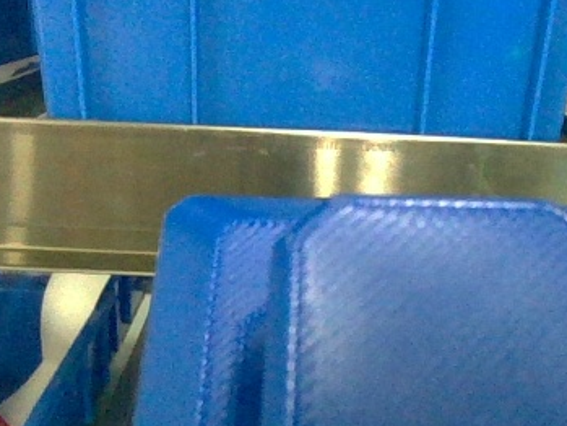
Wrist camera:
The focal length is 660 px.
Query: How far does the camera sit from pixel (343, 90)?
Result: 0.387 m from the camera.
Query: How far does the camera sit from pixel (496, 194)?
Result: 0.385 m from the camera.
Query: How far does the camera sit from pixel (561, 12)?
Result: 0.369 m from the camera.
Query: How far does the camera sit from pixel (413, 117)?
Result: 0.393 m from the camera.
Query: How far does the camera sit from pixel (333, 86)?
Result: 0.386 m from the camera.
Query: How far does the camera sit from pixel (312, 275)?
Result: 0.069 m from the camera.
